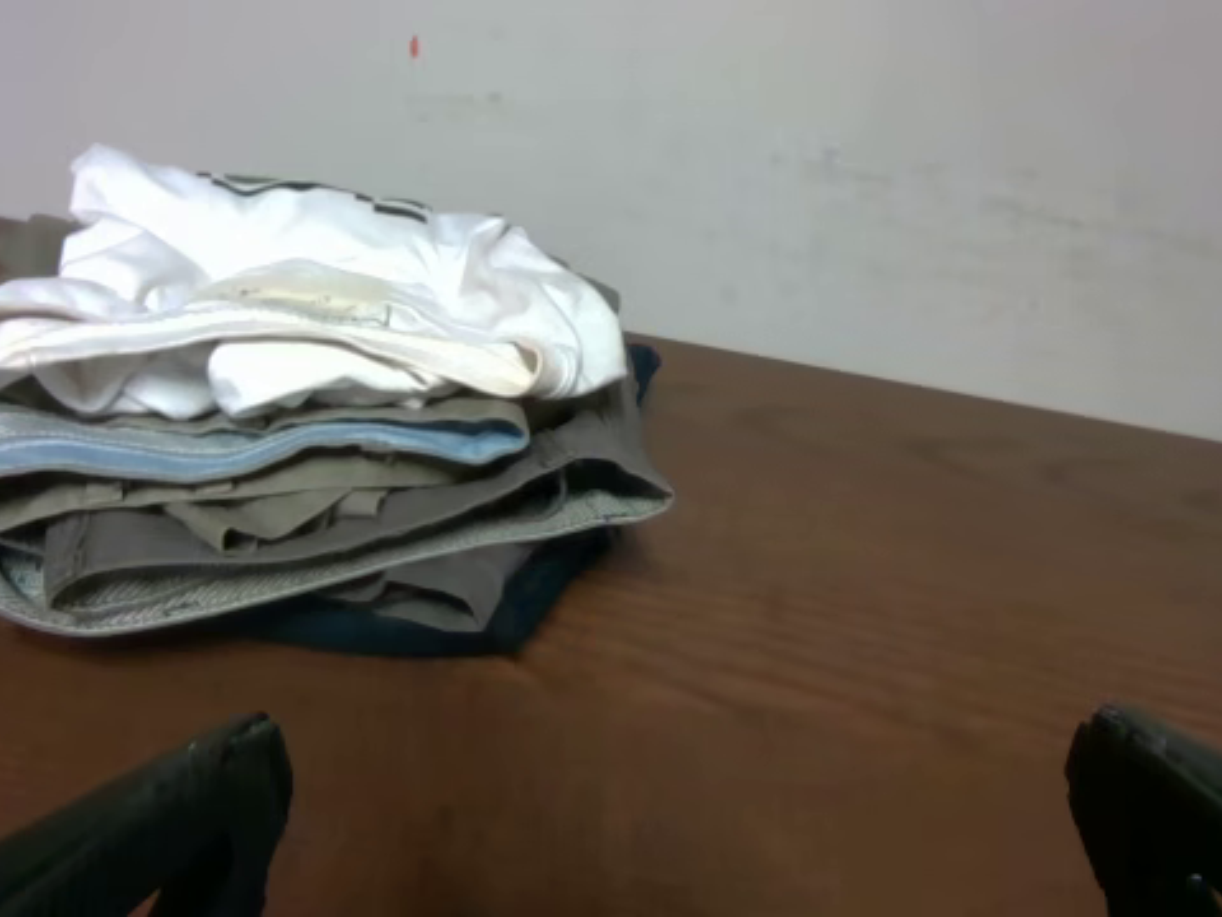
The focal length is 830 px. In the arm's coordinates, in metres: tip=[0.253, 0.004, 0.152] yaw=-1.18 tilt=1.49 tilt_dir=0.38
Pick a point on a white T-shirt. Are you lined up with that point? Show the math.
White T-shirt: pixel (296, 296)
Where the gripper would land, going straight down: below the image
Gap right in the image ≈ -0.139 m
Gap up in the image ≈ 0.235 m
Image right, in the arm's axes = (cos(yaw), sin(yaw)) = (cos(-1.18), sin(-1.18)) = (0.381, -0.925)
Image up, in the arm's axes = (-sin(yaw), cos(yaw)) = (0.925, 0.381)
Move = gap right × image right + gap up × image up = -0.139 × (0.381, -0.925) + 0.235 × (0.925, 0.381) = (0.164, 0.218) m
New position = tip + move = (0.253, 0.004) + (0.164, 0.218) = (0.417, 0.222) m
Length of the move = √(0.164² + 0.218²) = 0.273 m
Lined up (within 0.02 m)? 0.273 ≥ 0.02, so no
